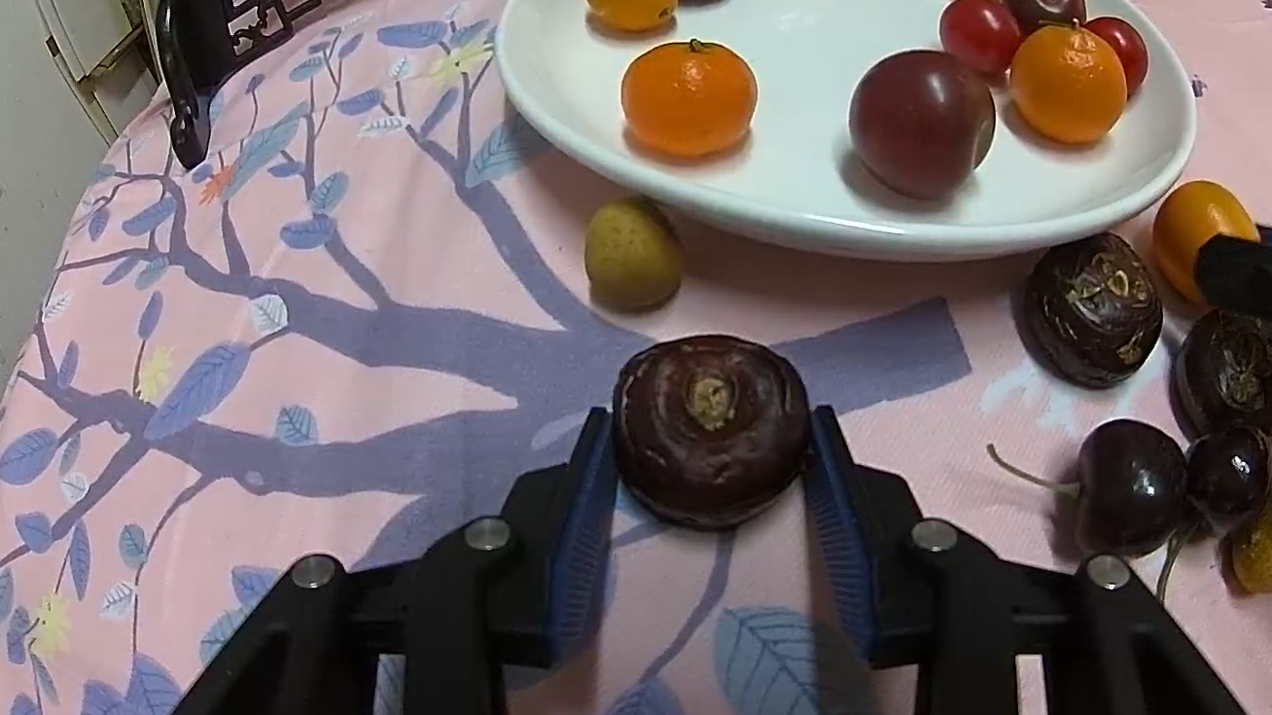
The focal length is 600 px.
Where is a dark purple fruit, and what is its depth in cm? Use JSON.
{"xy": [710, 418], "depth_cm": 11.1}
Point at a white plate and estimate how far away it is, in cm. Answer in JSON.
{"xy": [813, 27], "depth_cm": 22.7}
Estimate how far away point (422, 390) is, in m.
0.140
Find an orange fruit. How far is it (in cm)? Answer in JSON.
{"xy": [689, 98], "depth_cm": 15.6}
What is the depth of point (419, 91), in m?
0.227
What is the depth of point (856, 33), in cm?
22.3
